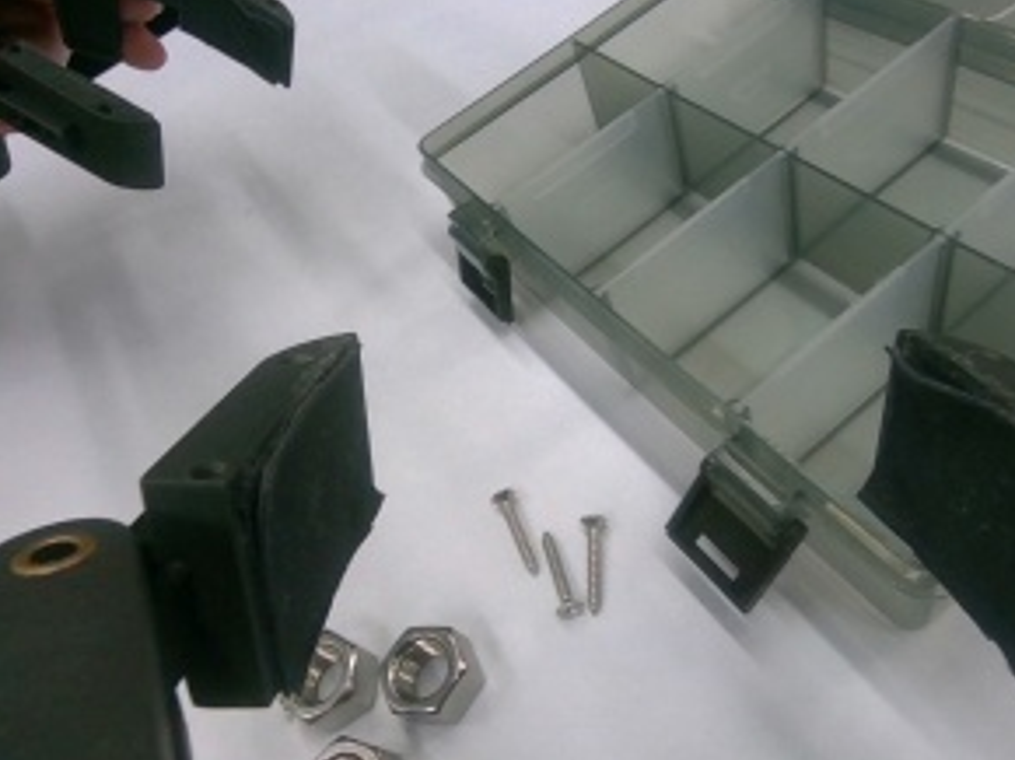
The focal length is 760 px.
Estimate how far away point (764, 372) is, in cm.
20.8
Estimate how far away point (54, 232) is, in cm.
37.1
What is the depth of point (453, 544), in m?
0.205
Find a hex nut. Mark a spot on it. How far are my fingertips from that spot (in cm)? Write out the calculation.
Where the fingertips would meet: at (629, 443), depth ≈ 11.2 cm
Hex nut: at (428, 702), depth ≈ 17.0 cm
Forward = object depth − fingertip depth = 17.0 − 11.2 = 5.8 cm
Right of the fingertips ≈ -4.0 cm
Down from the fingertips ≈ 6.2 cm
Distance = √(forward² + right² + down²) = √(5.8² + (-4.0)² + 6.2²) = 9.4 cm
